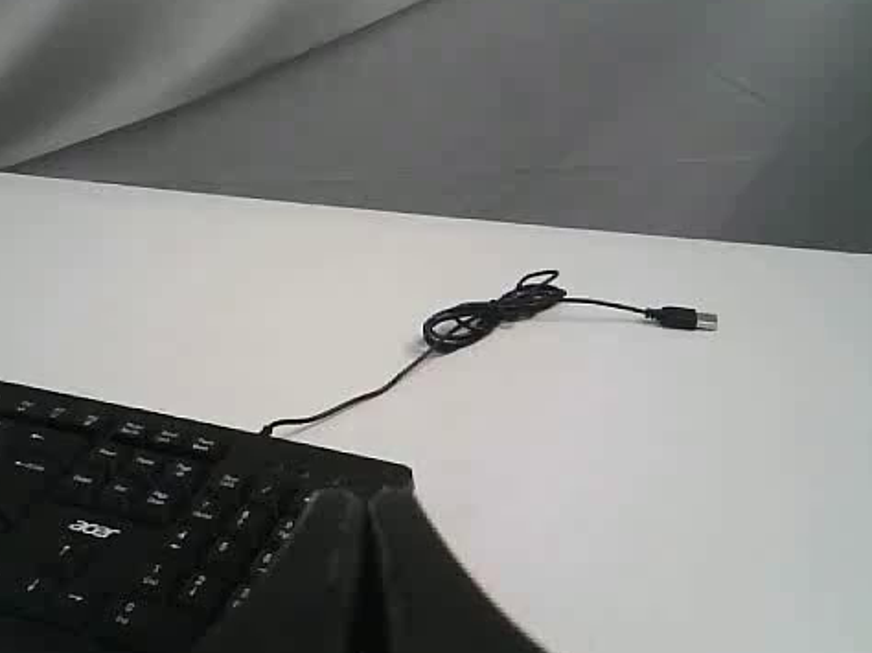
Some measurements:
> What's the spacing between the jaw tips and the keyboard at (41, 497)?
Approx. 0.304 m.
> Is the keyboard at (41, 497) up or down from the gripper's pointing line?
Down.
